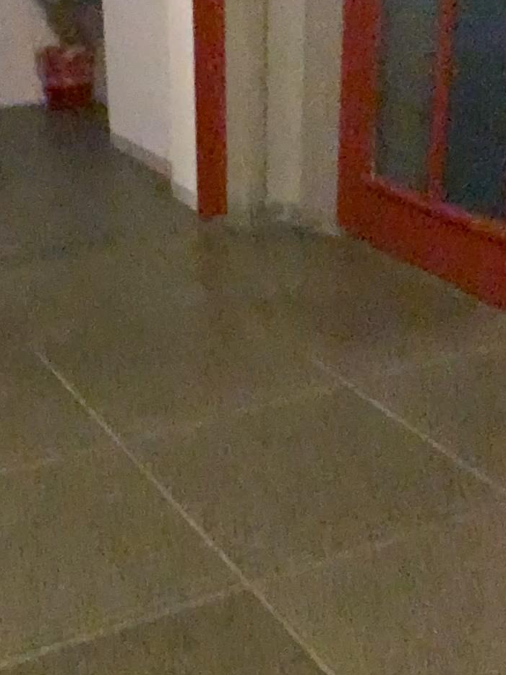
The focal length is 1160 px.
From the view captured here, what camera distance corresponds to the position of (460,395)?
3039mm

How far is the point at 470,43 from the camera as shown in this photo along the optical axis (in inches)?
141

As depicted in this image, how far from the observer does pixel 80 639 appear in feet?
7.02

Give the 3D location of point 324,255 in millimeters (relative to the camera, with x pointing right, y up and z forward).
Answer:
(248, 284, 4087)

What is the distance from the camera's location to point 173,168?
457cm

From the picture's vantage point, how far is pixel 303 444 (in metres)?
2.82

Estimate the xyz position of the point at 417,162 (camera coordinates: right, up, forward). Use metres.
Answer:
(0.53, 0.57, 3.90)

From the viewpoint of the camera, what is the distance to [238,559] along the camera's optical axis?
7.84 ft

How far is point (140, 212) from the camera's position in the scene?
4.52 m

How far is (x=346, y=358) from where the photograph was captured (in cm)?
326

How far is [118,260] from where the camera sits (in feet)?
13.2

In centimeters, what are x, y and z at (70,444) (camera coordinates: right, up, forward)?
(-45, -26, 282)
